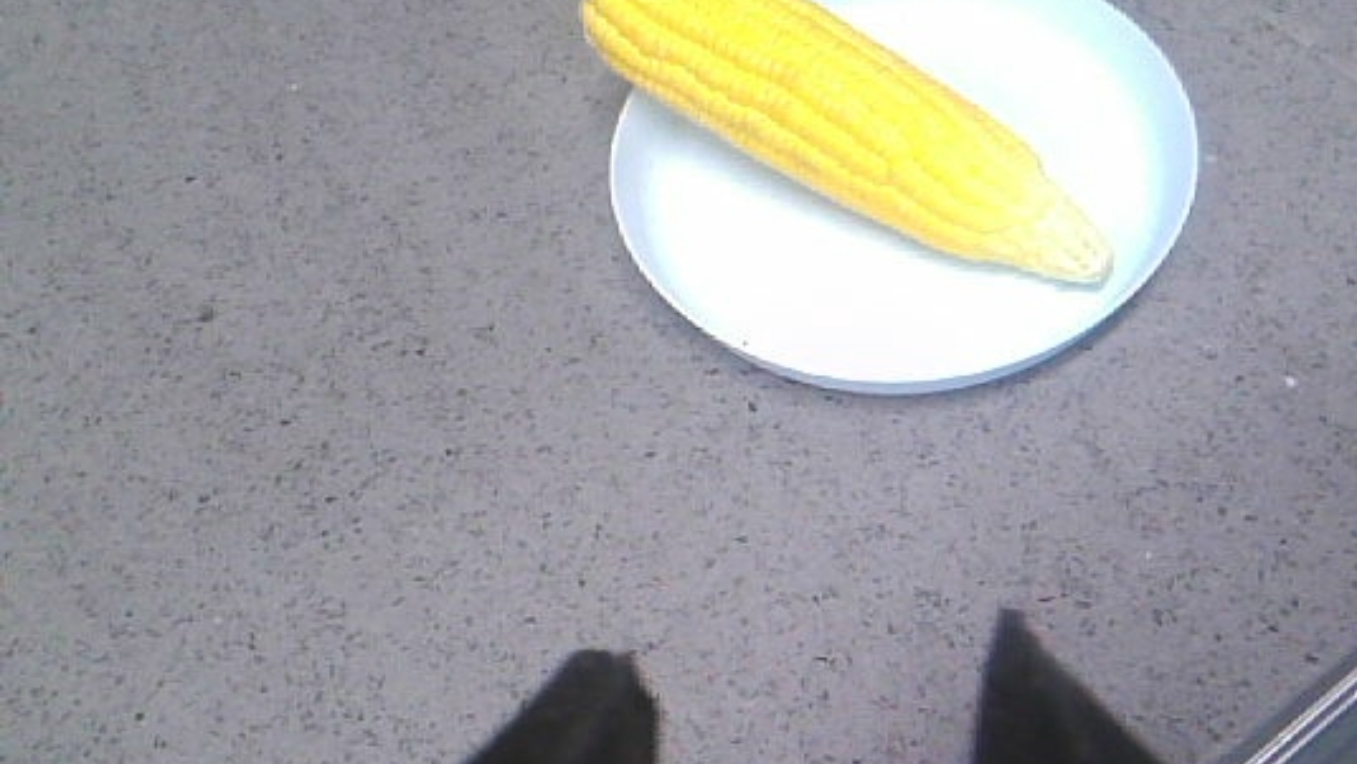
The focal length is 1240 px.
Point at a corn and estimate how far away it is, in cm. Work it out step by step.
Pixel: (686, 16)
Edge pixels: (811, 186), (893, 52)
Span in the image = √((893 − 811)² + (186 − 52)²) = 157 px
Real span ≈ 4.6 cm
Distance = focal length × real span / span in the image = 1240 × 4.6 / 157 = 36.3 cm
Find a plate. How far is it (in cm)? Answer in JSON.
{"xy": [815, 293], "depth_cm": 38.2}
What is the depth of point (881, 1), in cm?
44.2
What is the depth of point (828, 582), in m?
0.337
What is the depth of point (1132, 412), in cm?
35.7
